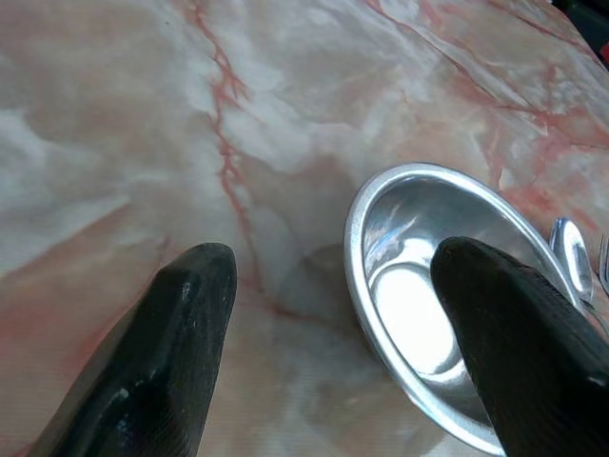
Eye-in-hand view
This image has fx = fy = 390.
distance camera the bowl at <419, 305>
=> ~18.9 cm
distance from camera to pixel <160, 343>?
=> ~5.9 cm
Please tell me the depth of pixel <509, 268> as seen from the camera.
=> ~7.7 cm
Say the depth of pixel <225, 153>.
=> ~20.1 cm
